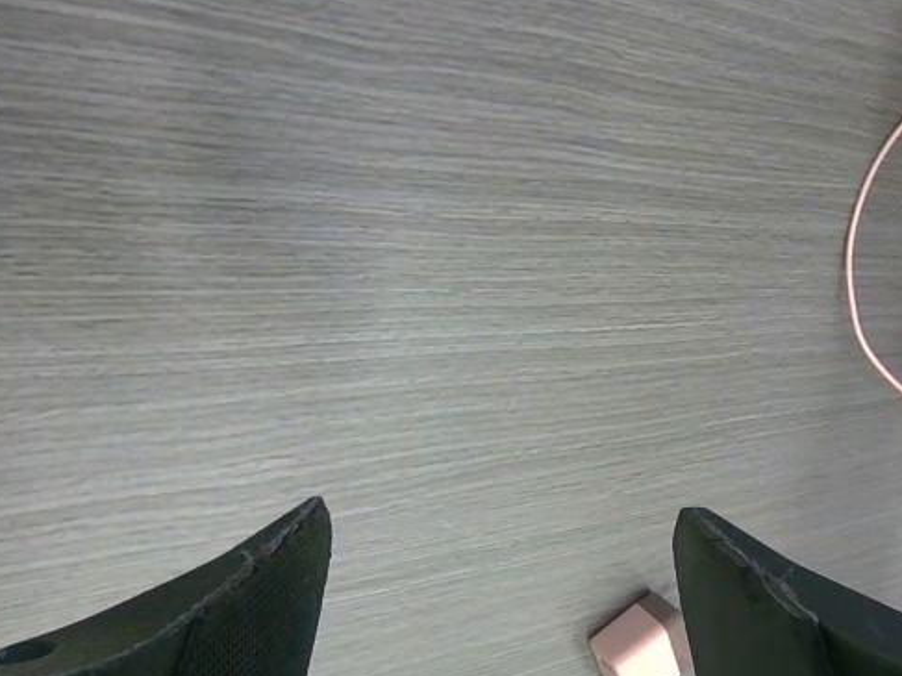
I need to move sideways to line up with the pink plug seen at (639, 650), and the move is 0.061 m to the right.
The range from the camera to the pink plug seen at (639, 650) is 0.357 m.
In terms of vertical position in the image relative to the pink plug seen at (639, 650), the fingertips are further up.
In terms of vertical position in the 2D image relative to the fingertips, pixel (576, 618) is further down.
